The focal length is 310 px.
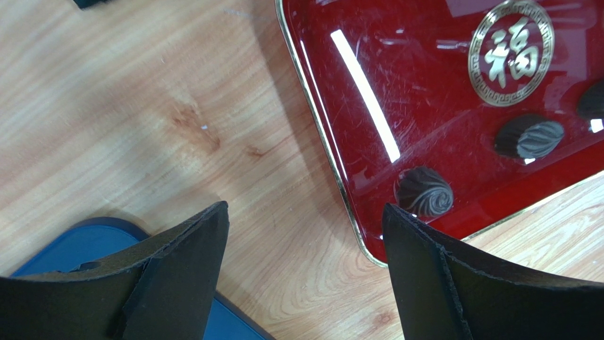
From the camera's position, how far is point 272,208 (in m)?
0.165

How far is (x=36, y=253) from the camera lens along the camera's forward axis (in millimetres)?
144

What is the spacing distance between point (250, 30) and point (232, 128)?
0.148 feet

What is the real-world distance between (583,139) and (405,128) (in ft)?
0.424

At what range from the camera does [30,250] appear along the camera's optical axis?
0.143 m

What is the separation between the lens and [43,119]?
0.425ft

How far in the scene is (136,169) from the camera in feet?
0.471

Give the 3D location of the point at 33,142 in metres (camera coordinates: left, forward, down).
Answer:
(0.118, 0.131, -0.013)

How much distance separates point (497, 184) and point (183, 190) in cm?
18.5

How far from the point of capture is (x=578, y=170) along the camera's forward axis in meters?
0.192

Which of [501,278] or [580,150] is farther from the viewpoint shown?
[580,150]

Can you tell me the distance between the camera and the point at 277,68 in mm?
145

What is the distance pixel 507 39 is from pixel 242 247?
0.183 metres

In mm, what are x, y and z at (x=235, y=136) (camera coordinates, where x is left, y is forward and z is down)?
(35, 150, -18)

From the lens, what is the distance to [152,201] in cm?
14.9

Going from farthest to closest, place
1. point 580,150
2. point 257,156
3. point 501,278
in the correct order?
point 580,150 → point 257,156 → point 501,278

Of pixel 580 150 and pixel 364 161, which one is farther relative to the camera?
pixel 580 150

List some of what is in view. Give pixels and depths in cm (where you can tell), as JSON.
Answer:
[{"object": "gold patterned ring", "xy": [472, 62]}, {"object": "red tray", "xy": [397, 92], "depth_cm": 16.0}, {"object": "gold Chinese character", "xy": [514, 65], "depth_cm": 17.1}]
